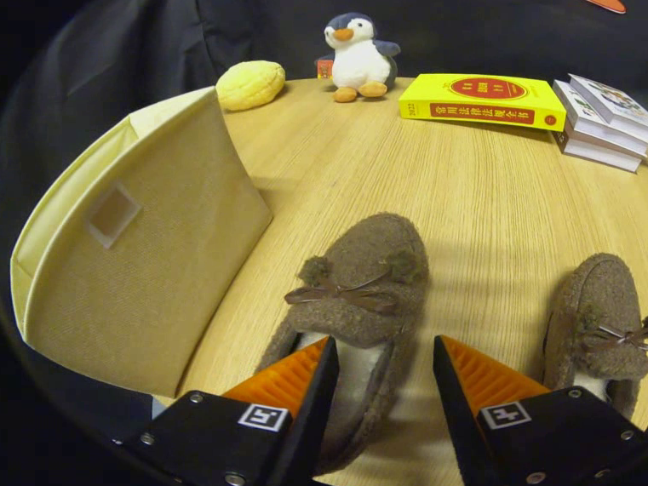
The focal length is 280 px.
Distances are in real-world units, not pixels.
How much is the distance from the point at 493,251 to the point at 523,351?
About 10.9 cm.
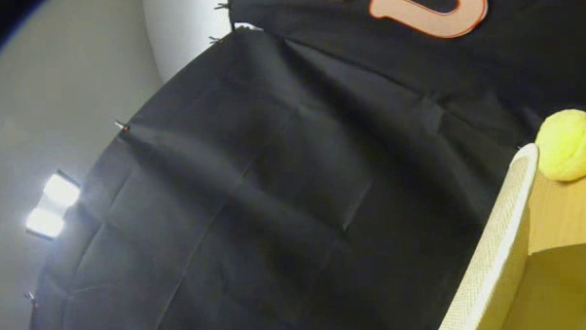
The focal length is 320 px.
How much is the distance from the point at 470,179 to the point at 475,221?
About 17.5 cm.
